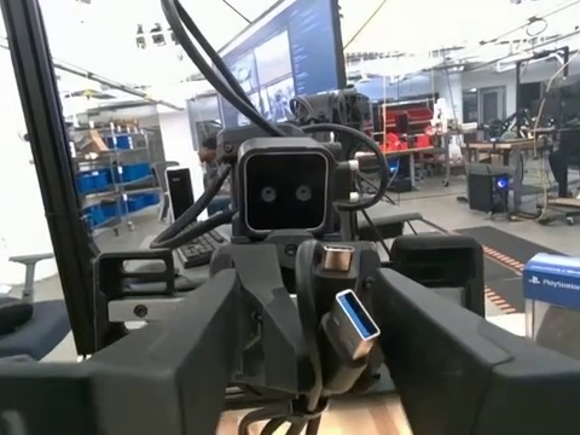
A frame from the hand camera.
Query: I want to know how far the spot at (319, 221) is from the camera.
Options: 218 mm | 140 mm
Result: 218 mm
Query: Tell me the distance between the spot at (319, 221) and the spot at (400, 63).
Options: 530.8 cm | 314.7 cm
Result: 530.8 cm
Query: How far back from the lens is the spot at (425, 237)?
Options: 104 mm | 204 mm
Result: 204 mm
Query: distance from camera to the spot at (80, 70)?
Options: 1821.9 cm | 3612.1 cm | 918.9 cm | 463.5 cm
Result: 463.5 cm
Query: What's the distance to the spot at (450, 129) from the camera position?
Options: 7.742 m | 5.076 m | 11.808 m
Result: 5.076 m
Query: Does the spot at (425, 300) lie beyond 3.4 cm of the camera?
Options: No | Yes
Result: Yes
